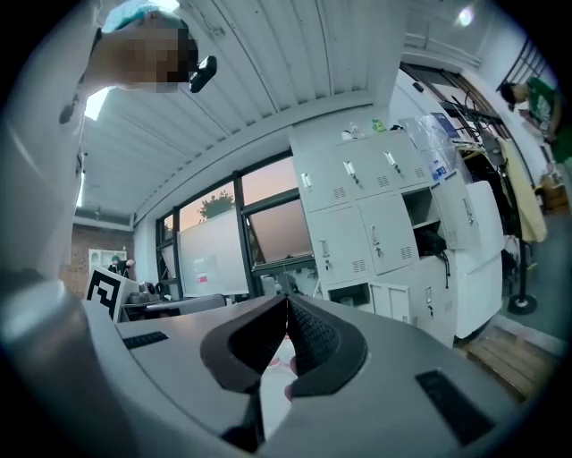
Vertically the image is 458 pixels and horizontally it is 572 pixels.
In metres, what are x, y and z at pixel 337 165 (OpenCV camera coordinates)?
(0.331, -0.407, 0.802)

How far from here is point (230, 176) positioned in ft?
6.636

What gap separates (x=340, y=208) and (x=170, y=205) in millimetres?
3130

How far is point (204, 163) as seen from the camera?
1.741 m

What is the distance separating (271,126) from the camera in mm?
1480

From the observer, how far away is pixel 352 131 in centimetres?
84.9

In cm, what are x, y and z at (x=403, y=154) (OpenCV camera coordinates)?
(78.5, -49.1, 66.8)

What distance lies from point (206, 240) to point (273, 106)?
2135 mm

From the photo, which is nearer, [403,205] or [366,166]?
[403,205]

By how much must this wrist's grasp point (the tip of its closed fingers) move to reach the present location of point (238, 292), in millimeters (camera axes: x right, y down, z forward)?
(-653, 830, 1580)

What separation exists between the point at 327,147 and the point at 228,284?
1.990 metres

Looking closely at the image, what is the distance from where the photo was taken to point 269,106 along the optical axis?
1343 mm

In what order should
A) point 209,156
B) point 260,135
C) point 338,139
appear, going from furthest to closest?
point 209,156 → point 260,135 → point 338,139

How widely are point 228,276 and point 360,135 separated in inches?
85.07

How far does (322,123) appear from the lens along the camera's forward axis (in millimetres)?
1387

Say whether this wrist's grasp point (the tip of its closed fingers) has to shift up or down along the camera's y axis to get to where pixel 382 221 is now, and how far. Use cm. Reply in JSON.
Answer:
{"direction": "up", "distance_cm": 8.8}

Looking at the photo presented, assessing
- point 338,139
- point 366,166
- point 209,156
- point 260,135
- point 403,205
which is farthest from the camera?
point 209,156

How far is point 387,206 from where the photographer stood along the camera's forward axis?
679 mm

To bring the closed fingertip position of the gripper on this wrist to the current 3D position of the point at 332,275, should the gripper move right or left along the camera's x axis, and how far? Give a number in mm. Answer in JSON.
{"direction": "right", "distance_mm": 269}

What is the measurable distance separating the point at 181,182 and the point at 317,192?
7.472 feet

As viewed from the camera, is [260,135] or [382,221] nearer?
[382,221]

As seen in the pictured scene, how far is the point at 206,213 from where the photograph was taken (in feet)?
6.929

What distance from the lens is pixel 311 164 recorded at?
0.858 m

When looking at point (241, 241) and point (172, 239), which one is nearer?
point (241, 241)

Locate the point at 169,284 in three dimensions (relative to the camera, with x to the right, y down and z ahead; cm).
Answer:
(-253.1, 124.1, 224.3)

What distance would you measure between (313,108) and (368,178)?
133.2 cm

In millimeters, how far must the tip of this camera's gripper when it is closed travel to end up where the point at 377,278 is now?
785
